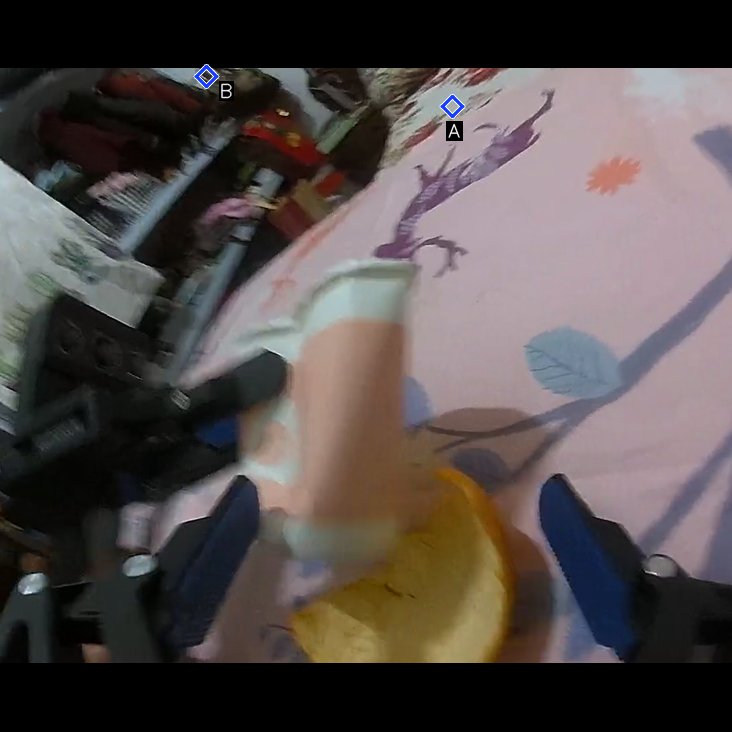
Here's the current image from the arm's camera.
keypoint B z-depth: 180.3 cm.
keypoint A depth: 71.1 cm.
